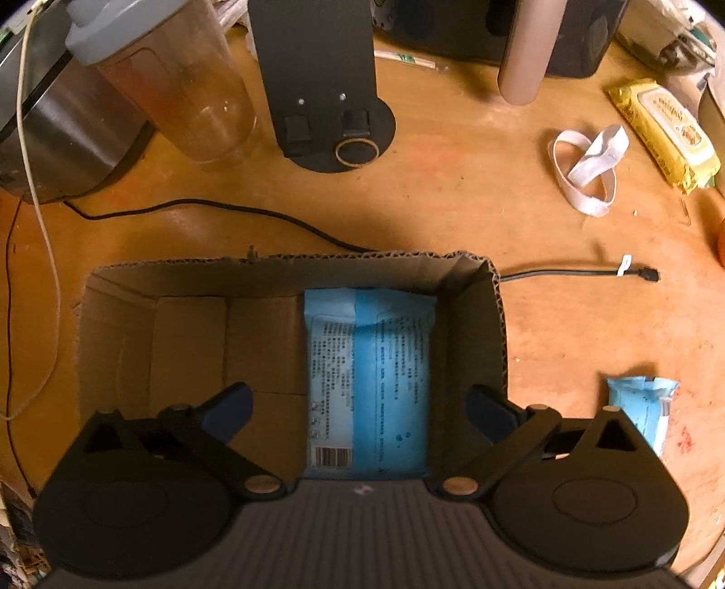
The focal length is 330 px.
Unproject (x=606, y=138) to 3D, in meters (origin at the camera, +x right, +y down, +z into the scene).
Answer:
(0.214, -0.145, 0.207)

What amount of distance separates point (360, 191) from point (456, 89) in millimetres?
142

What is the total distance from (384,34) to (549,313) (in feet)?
1.02

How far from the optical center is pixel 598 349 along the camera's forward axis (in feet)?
0.66

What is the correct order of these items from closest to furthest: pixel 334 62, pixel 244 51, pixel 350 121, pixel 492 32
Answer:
pixel 334 62, pixel 350 121, pixel 492 32, pixel 244 51

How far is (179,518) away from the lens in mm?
42

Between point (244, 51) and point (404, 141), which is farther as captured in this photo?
point (244, 51)

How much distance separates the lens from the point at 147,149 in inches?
10.31

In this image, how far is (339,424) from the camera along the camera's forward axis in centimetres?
18.4

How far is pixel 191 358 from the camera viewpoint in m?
0.21

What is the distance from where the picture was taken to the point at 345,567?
0.04 m

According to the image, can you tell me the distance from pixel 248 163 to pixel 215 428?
22.3 centimetres

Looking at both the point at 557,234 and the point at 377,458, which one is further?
the point at 557,234

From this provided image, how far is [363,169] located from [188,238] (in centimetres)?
14.7

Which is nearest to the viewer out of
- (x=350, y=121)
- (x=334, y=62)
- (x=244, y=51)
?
(x=334, y=62)

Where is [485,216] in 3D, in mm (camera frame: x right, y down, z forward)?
(90, -64, 224)

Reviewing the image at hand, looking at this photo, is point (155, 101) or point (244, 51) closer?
point (155, 101)

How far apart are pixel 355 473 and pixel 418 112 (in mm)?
271

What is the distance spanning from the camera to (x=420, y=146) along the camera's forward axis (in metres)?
0.24

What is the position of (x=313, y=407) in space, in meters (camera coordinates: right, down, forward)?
(-0.027, 0.059, 0.188)

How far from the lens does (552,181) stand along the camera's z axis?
0.741ft

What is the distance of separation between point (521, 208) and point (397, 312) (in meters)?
0.13

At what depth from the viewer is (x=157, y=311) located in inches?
8.76
